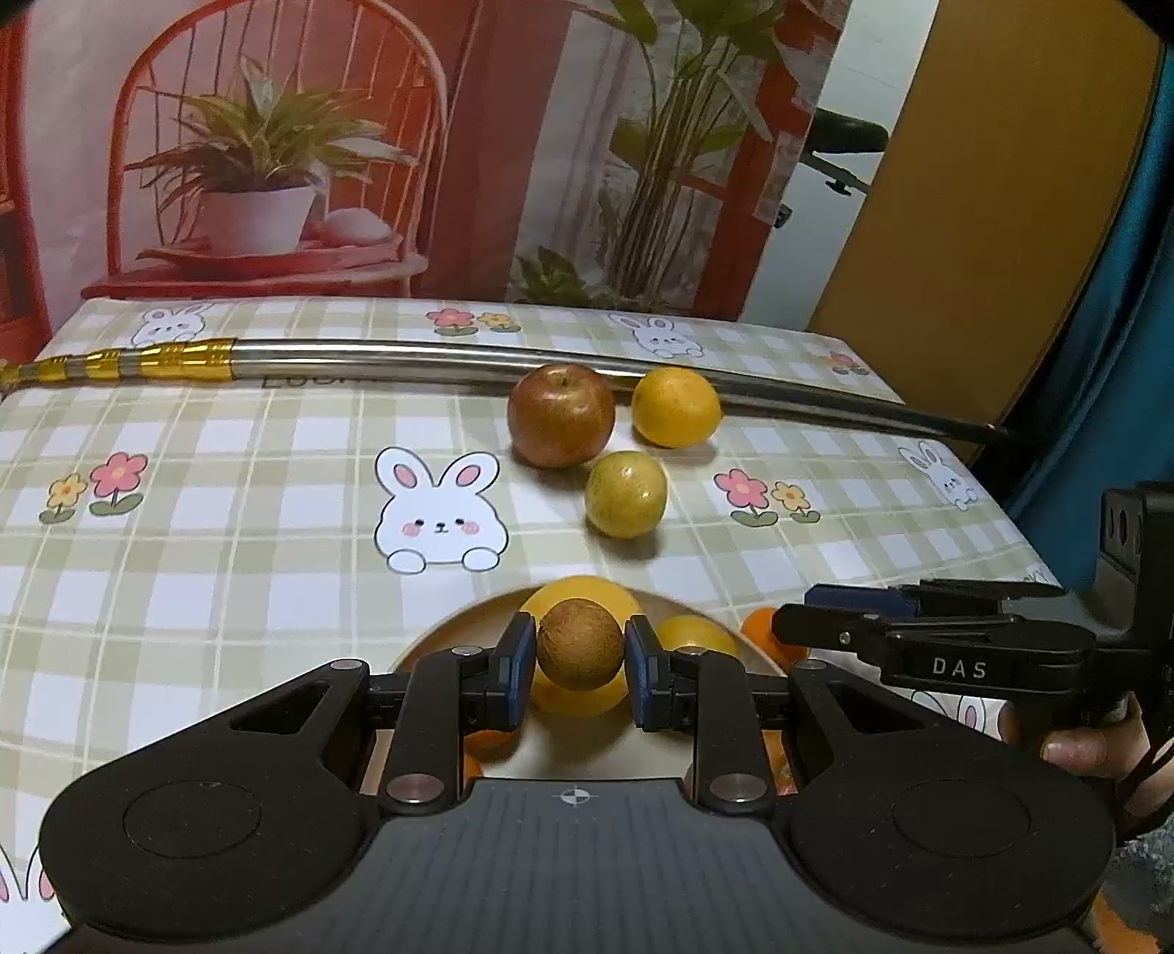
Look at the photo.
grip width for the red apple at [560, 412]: 6.1 centimetres
